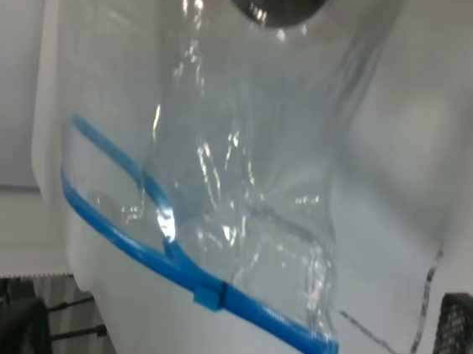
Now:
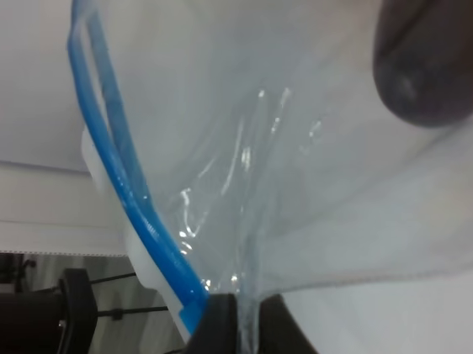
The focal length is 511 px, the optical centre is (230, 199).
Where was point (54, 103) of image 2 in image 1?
[0, 120]
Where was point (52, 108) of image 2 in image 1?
[0, 124]
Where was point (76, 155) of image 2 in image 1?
[31, 170]
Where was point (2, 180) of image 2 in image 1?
out of view
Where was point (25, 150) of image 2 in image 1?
out of view
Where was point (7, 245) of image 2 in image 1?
out of view
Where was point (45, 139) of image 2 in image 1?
out of view
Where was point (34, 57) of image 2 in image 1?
out of view
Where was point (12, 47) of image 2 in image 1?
out of view
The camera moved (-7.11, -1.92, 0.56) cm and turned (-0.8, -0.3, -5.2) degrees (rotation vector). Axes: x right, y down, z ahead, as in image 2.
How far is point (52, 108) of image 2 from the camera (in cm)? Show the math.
Match in image 1: (0, 124)
Lens distortion: small
Without the rotation = (0, 124) rotated by (0.8, 0.3, 5.2) degrees = (11, 96)
Parallax in x = 11 - 52 = -41 px
Pixels from centre = 11 - 230 = -219 px
Depth = (focal length * move right - pixels from centre * move ahead) / parallax = (511 * (-7.11) - (-219) * 0.56) / (-41) = (-3633.21 - (-122.64)) / (-41) = -3510.57 / (-41) = 85.6 cm
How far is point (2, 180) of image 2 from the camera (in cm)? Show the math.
Match in image 1: out of view, so can't triangulate
Estimated depth ~ 110.2 cm
